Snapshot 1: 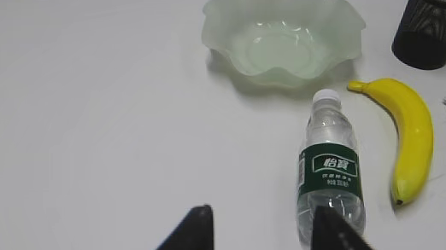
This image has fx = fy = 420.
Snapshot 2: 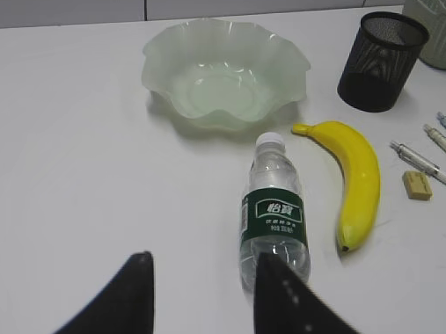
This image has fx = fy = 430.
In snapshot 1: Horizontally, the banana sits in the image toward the right.
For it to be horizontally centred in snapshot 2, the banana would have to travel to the left.
